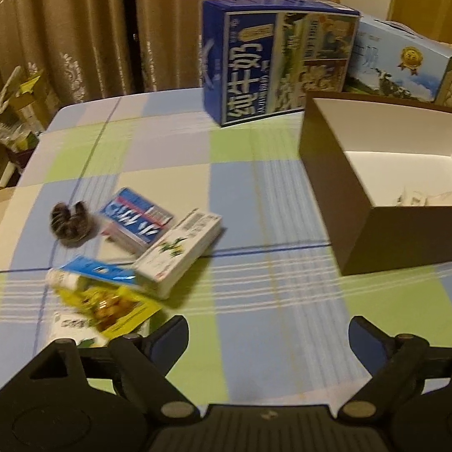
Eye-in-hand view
With the camera held level facing south, which way from centre lies the yellow packet located at (114, 310), west or east?
Answer:
east
For the quickest grab of the brown box located at (434, 239), should the gripper parked at the left or right edge of the picture be used?
Answer:
right
The yellow packet located at (114, 310) should sit in the middle of the final image. Adding canvas is not allowed, only trimming: which side, right or left?
Answer:
right
